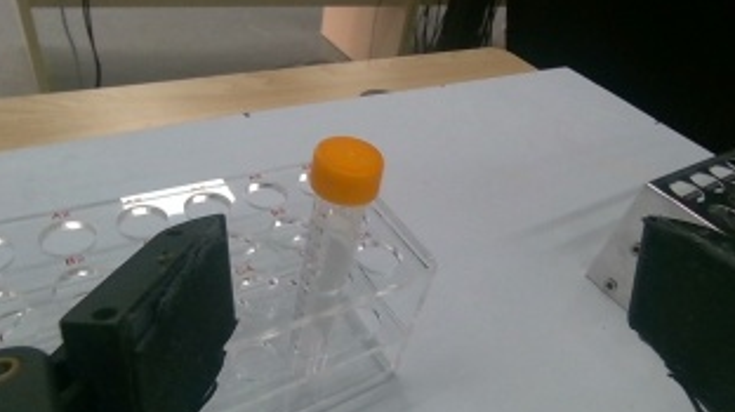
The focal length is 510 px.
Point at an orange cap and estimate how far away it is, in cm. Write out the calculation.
Pixel: (347, 168)
Endpoints: (311, 163), (380, 178)
Span in the image = sqrt((380 - 311)^2 + (178 - 163)^2) = 71 px
Real span ≈ 2.0 cm
Depth = focal length * real span / span in the image = 510 * 2.0 / 71 = 14.4 cm
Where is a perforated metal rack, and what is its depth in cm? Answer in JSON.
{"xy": [726, 194], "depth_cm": 27.9}
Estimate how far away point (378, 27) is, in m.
1.890
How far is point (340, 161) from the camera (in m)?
0.146
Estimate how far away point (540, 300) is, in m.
0.297
